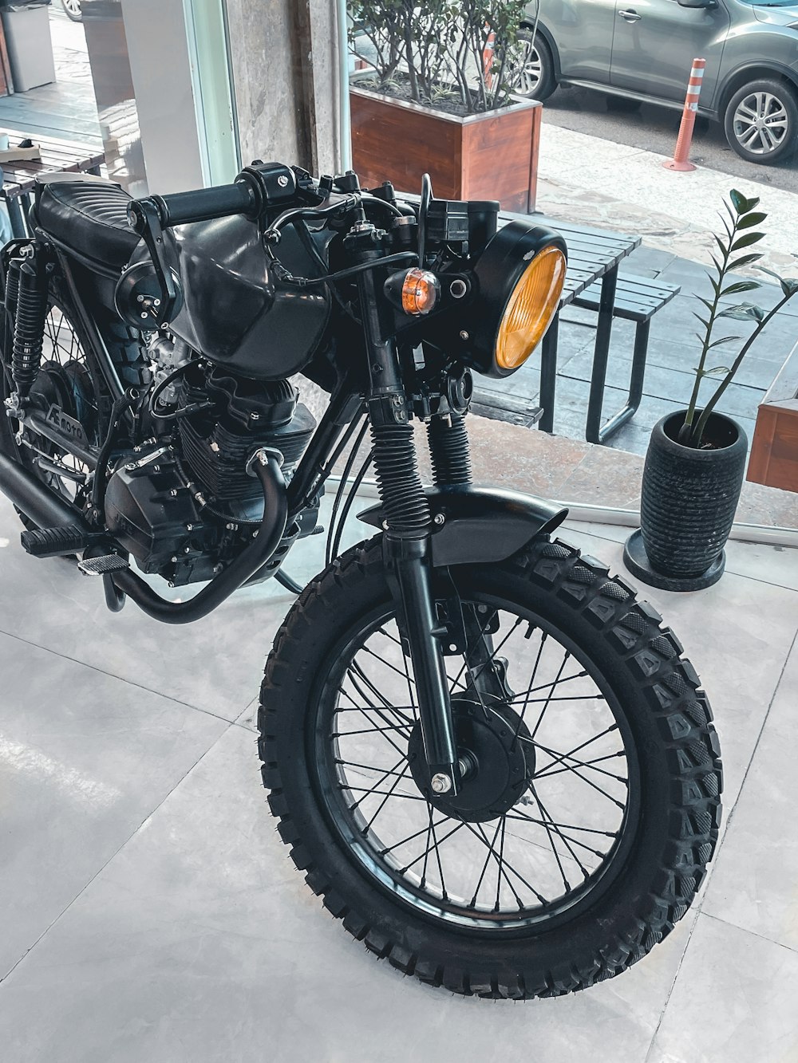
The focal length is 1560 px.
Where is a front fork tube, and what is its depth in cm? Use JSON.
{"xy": [408, 537], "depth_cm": 195.4}
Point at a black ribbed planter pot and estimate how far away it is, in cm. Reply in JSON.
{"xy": [688, 504], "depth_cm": 279.9}
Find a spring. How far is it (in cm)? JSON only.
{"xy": [29, 328], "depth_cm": 250.1}
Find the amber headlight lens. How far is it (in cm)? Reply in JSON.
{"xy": [512, 297], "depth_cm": 183.6}
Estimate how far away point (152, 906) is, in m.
2.265
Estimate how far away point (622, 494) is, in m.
3.149
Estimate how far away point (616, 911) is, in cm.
204.0
